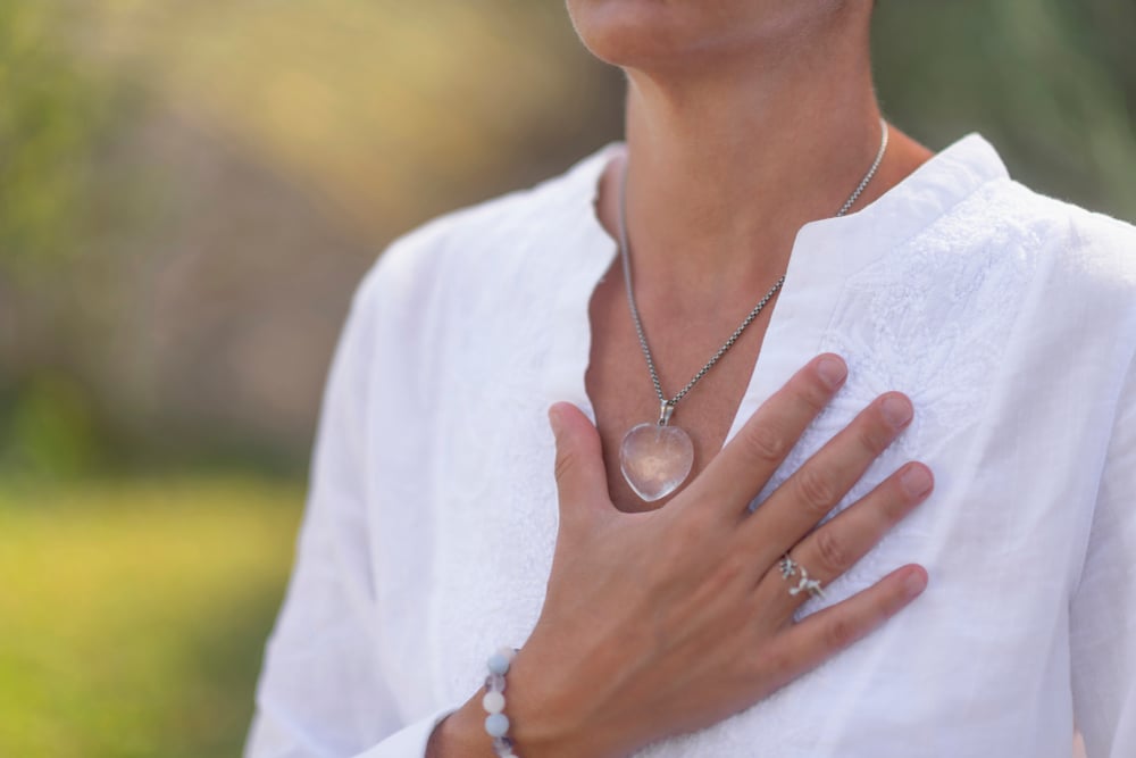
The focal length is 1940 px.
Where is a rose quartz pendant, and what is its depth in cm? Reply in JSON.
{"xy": [656, 458], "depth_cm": 75.2}
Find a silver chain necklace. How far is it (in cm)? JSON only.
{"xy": [663, 440], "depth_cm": 75.5}
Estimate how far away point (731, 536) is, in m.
0.708
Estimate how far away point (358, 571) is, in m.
0.873
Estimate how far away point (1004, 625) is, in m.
0.684
